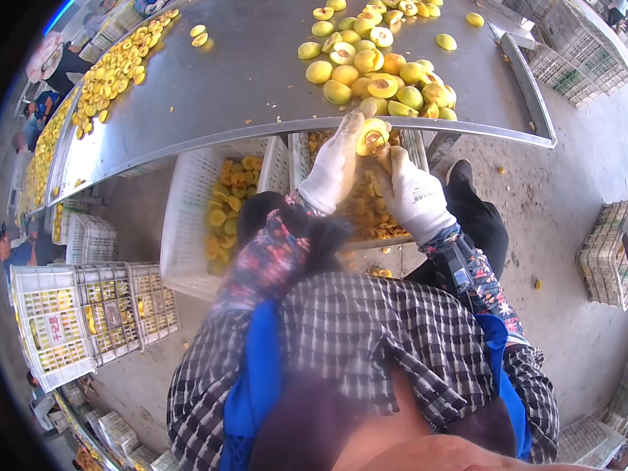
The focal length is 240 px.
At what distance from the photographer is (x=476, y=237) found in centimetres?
32.9

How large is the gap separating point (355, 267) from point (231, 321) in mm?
614

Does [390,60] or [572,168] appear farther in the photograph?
[572,168]

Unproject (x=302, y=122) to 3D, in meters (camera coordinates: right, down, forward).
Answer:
(-0.029, -0.215, 0.427)

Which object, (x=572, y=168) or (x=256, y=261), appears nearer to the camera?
(x=256, y=261)

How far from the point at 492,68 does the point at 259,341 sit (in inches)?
31.16

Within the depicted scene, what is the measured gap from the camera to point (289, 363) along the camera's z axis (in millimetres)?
190

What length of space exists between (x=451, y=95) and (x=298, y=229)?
421mm

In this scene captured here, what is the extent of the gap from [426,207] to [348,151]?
0.437ft

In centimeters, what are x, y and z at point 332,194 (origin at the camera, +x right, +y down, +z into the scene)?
(2.3, -5.2, 30.3)

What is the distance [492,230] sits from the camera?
12.97 inches

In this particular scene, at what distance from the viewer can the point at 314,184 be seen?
11.66 inches

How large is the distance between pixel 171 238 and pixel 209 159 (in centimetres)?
33.6

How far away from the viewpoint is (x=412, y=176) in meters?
0.306

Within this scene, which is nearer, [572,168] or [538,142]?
[538,142]

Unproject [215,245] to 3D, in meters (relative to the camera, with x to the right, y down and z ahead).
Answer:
(-0.391, 0.038, 0.898)

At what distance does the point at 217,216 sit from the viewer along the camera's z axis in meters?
0.823

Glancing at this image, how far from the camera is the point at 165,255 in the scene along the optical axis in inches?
28.19

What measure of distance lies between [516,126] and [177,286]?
103.5cm

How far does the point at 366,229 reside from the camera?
0.669m

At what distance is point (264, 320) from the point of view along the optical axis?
0.255m
